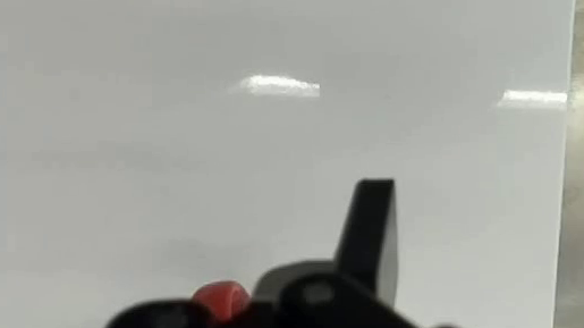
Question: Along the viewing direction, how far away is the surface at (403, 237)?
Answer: About 401 mm.

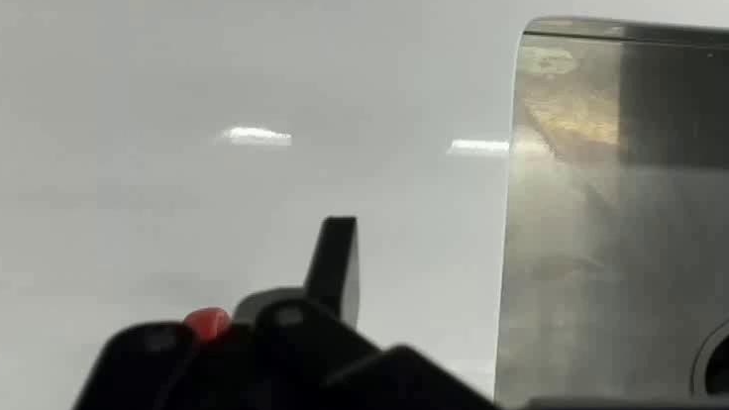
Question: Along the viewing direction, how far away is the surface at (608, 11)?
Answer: About 397 mm.

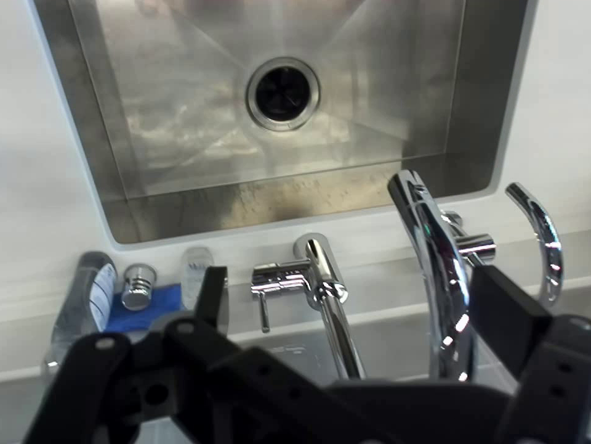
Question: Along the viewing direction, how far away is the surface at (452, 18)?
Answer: About 715 mm.

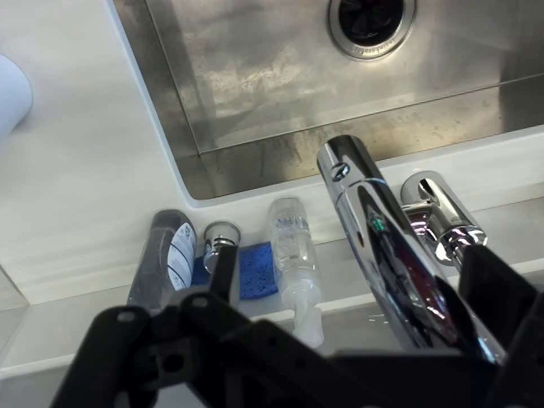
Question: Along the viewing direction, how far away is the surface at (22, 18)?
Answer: About 380 mm.

